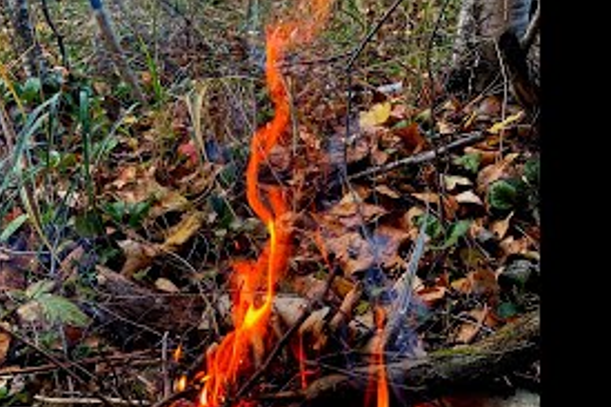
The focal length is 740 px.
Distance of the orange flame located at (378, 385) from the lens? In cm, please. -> Approximately 86.7 cm.
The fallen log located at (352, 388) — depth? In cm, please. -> Around 86.5 cm.
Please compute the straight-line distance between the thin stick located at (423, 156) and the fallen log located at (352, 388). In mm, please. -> I get 795 mm.
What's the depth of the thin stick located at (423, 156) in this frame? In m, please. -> Looks like 1.548 m.
